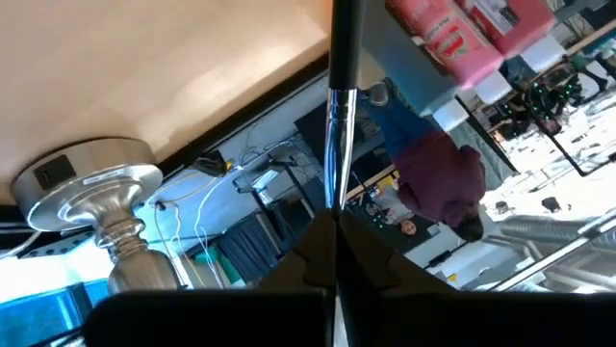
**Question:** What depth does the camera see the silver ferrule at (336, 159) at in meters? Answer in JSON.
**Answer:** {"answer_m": 0.09}

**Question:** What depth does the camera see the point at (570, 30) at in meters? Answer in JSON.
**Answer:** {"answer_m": 2.80}

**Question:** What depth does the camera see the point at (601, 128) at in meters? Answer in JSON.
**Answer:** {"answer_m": 2.98}

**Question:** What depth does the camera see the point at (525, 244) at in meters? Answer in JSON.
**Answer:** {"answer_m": 3.31}

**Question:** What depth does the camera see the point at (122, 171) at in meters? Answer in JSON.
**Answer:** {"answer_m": 0.30}

